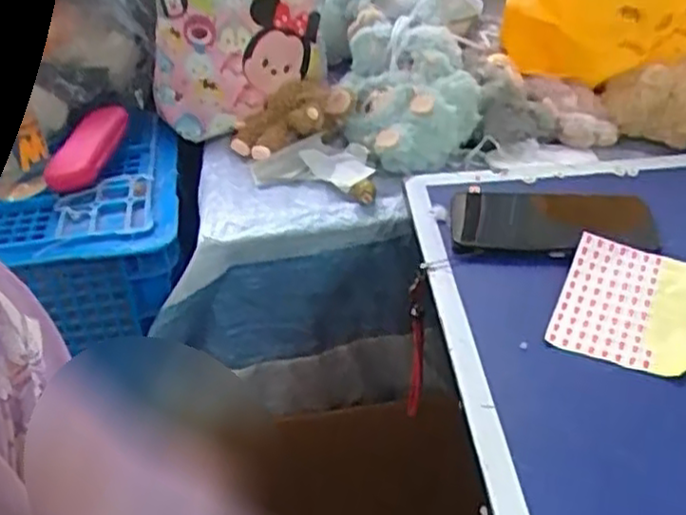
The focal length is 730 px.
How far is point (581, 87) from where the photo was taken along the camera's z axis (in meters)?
0.77

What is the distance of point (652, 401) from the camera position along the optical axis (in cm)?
46.9

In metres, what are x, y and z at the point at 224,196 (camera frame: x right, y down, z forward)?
(-0.115, -0.060, 0.714)

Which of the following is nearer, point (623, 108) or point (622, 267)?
point (622, 267)

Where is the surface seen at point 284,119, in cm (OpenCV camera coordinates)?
(-5.9, -13.9, 73.7)

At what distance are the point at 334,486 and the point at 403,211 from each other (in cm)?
29.5

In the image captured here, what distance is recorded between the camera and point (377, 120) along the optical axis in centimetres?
74.6

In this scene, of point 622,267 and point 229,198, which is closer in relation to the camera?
point 622,267

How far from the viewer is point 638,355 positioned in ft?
1.68

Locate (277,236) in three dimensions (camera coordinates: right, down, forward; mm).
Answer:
(-60, -20, 678)

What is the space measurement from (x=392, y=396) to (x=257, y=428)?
0.501 ft

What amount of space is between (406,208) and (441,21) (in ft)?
0.90

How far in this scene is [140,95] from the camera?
0.84m

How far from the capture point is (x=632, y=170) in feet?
2.21

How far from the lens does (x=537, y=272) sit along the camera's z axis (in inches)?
22.84

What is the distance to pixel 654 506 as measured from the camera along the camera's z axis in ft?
1.34

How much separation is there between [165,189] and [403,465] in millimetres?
371

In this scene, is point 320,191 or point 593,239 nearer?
point 593,239

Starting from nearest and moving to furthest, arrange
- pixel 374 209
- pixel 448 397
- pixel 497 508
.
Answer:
1. pixel 497 508
2. pixel 374 209
3. pixel 448 397

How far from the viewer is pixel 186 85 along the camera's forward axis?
0.76 m

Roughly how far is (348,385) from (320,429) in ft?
0.18

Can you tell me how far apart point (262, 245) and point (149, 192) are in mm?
135

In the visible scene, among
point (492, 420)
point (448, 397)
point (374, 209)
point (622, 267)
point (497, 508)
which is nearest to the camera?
point (497, 508)
